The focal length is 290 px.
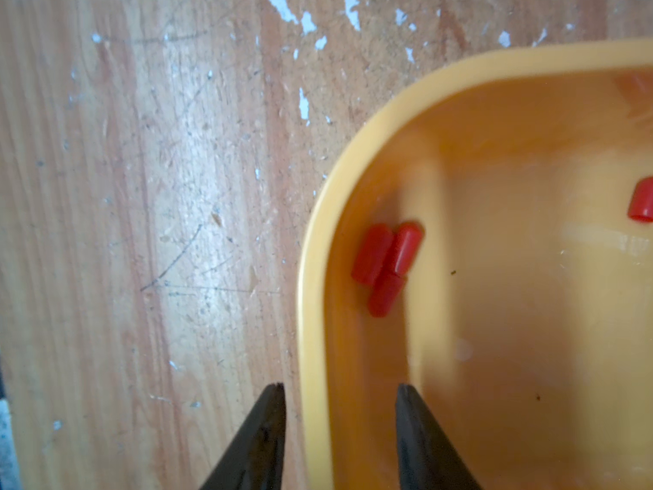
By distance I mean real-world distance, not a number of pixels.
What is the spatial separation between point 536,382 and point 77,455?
0.206 meters

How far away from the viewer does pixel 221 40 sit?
0.121 m

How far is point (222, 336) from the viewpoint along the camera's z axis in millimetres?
130

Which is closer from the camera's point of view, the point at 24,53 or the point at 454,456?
the point at 454,456

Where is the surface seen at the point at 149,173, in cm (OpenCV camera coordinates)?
(-7.3, -2.8, 12.6)

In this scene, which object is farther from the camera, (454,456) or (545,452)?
(545,452)

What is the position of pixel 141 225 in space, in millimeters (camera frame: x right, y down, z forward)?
(-77, -8, 128)

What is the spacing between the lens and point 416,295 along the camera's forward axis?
12.5 centimetres

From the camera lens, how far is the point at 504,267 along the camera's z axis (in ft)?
0.405

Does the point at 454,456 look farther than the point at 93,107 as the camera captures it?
No

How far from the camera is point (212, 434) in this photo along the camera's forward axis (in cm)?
13.4

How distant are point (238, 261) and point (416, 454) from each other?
9.3cm

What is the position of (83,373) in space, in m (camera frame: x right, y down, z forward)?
(-0.103, 0.051, 0.133)

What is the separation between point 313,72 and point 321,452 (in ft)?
0.412

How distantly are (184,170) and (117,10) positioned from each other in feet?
0.210

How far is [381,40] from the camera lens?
0.119 meters

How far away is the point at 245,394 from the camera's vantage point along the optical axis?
13.2 centimetres

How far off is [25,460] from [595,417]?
25.6cm

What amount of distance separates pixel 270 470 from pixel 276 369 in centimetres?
6.4

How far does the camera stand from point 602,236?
122 mm

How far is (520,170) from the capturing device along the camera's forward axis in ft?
0.395
